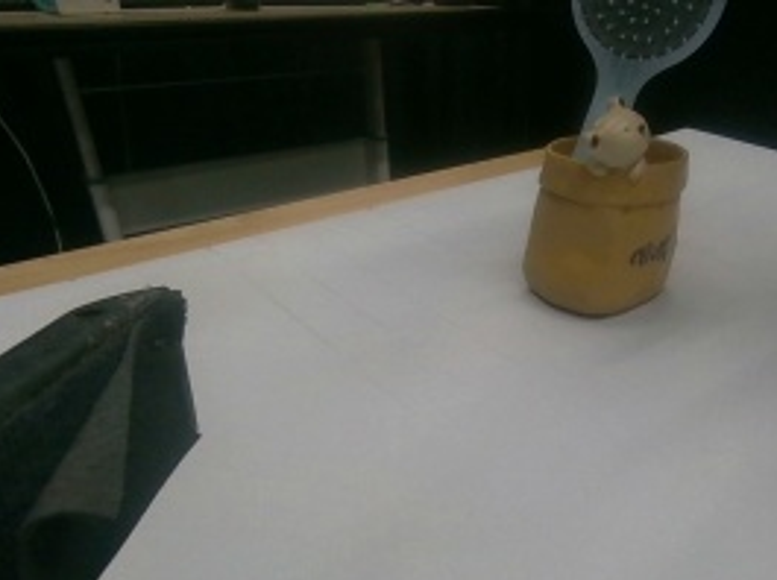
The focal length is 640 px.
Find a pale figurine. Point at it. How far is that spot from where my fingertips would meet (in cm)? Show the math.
Where the fingertips would meet: at (501, 325), depth ≈ 10.8 cm
Pale figurine: at (617, 139), depth ≈ 28.1 cm
Forward = object depth - fingertip depth = 28.1 - 10.8 = 17.3 cm
Right of the fingertips ≈ 5.9 cm
Down from the fingertips ≈ -9.0 cm
Straight-line distance = √(forward² + right² + down²) = √(17.3² + 5.9² + (-9.0)²) = 20.4 cm
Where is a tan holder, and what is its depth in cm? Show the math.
Location: (599, 256)
Opposite edges: (535, 212), (674, 236)
Apparent span = √((674 - 535)² + (236 - 212)²) = 141 px
True span ≈ 7.3 cm
Distance = focal length × true span / apparent span = 640 × 7.3 / 141 = 33.1 cm
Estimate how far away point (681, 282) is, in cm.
37.5
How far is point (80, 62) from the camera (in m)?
1.382
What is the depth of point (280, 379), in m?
0.282
